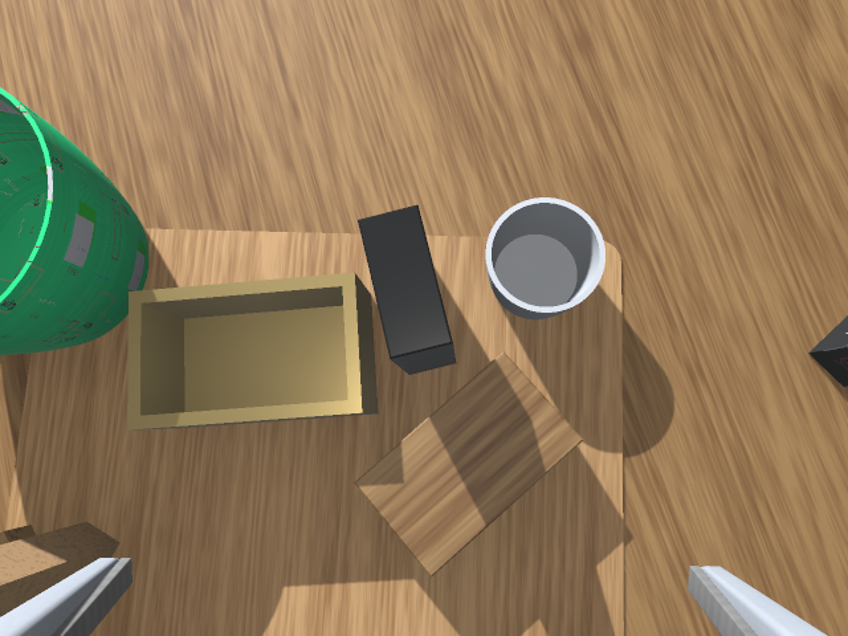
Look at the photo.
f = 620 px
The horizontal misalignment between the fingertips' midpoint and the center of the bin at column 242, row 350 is 101 mm.
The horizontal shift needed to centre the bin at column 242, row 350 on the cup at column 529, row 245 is 136 mm.
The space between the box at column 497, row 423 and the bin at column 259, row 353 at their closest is 18 mm.
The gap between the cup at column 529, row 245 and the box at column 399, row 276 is 23 mm.
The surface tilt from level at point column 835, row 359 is 90 degrees.
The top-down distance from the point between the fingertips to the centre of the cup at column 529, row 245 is 109 mm.
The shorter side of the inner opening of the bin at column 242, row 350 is 48 mm.
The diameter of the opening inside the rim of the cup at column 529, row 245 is 46 mm.
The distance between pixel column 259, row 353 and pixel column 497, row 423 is 122 mm.
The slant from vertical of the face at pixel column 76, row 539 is 0 degrees.
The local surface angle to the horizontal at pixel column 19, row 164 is 79 degrees.
